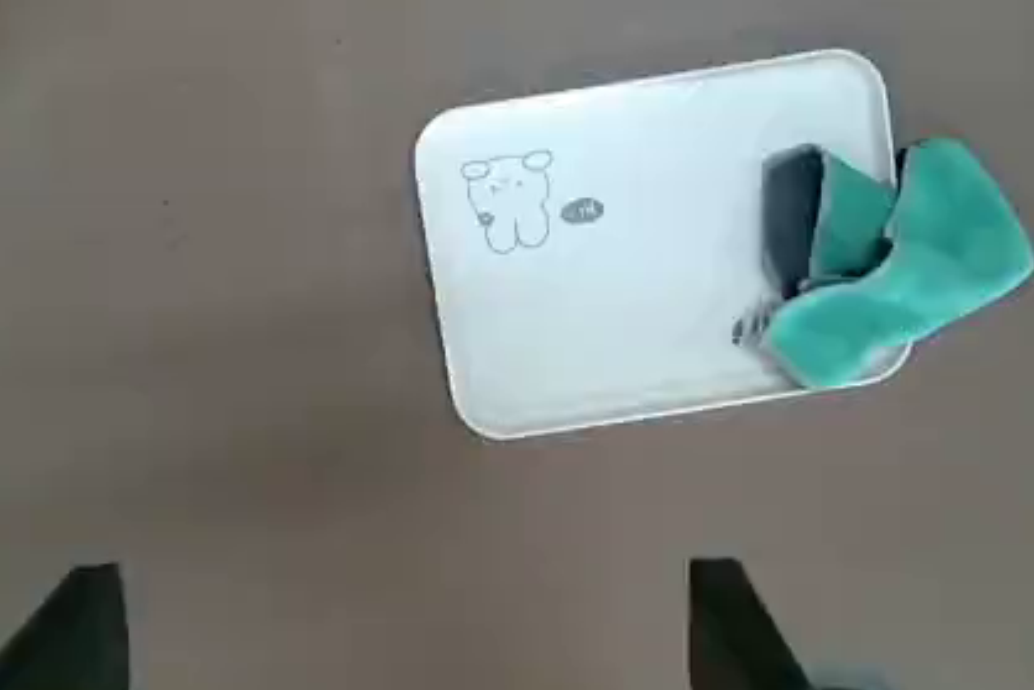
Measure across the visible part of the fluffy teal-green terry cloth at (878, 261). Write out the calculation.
Physical size ~ 12.4 cm
Edge pixels: (824, 166), (922, 337)
Size in the image = sqrt((922 - 824)**2 + (337 - 166)**2) = 197 px
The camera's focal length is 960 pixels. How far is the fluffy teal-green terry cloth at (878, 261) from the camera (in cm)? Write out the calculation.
Distance = focal length * physical size / size in the image = 960 * 12.4 / 197 = 60.4 cm
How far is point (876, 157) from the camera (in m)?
0.63
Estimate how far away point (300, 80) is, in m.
0.63
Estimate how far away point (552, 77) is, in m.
0.63
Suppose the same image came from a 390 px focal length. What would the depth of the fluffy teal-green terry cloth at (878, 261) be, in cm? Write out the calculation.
Distance = focal length * physical size / size in the image = 390 * 12.4 / 197 = 24.5 cm
